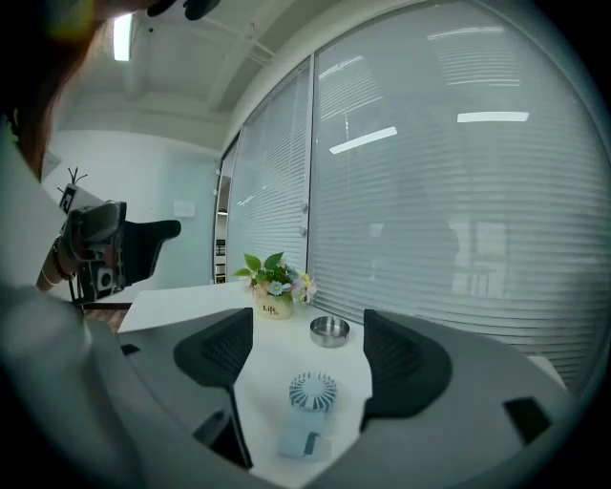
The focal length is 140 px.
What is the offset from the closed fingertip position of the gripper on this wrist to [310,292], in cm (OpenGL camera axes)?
(1.9, -8.9, -28.3)

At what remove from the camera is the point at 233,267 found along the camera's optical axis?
117.3 centimetres

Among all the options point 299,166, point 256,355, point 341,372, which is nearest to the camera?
point 341,372

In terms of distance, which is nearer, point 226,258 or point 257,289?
point 257,289

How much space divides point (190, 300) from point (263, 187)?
0.716 metres

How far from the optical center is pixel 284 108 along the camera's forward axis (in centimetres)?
74.6

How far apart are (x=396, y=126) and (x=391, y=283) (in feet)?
1.535

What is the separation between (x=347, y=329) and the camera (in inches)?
12.95

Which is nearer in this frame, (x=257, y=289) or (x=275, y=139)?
(x=257, y=289)

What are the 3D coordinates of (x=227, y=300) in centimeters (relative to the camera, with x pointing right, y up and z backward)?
(-30.8, -22.9, -50.0)

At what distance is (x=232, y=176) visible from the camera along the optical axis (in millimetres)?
1317

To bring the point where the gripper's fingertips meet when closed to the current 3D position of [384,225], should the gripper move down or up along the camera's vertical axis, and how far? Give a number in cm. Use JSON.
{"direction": "up", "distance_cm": 9.8}

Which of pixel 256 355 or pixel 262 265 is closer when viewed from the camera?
pixel 256 355

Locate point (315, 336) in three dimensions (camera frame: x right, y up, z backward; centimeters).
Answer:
(2.1, -22.2, -30.1)

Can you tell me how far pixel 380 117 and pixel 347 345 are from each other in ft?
2.208

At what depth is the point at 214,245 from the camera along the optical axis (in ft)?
6.317

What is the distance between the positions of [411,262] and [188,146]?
2806 millimetres

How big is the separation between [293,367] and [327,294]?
30.5 centimetres

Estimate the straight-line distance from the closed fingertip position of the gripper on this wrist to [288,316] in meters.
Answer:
0.366

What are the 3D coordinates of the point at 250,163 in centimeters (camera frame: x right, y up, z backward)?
(-44.7, 62.3, -102.6)

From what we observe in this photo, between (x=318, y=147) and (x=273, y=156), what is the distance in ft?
1.214

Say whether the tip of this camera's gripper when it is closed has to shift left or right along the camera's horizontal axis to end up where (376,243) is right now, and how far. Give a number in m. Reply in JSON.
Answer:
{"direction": "right", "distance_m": 0.209}

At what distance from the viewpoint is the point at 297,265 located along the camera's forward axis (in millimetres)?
593

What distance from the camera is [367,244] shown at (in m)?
0.413

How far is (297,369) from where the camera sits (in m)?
0.221

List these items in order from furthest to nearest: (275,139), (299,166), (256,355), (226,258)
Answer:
(226,258) > (275,139) > (299,166) > (256,355)

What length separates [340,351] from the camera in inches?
10.74
